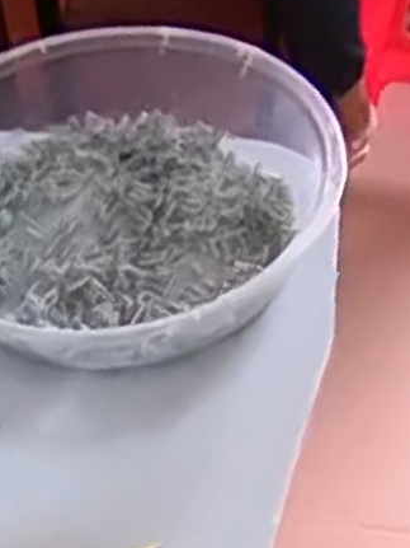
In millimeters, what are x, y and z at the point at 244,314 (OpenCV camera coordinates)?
(15, 16, 391)

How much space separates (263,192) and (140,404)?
0.401 feet

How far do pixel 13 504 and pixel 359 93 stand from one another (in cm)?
152.2

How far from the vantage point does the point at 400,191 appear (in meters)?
1.827

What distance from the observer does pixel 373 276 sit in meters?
1.938

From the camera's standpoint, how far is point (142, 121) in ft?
1.619

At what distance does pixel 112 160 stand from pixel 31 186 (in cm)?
4.1

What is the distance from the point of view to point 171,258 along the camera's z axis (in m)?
0.425

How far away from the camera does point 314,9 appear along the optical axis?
1.657 meters

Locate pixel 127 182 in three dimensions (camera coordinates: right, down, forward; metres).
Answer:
(-0.036, -0.041, 0.463)

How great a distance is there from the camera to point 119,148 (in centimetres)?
48.2

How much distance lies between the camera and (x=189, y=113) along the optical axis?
495 mm

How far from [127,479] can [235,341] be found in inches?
2.82

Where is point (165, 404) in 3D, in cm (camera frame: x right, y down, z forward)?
(-1.5, 5.0, 37.9)

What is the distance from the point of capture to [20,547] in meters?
0.339

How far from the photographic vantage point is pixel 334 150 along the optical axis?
1.376 feet
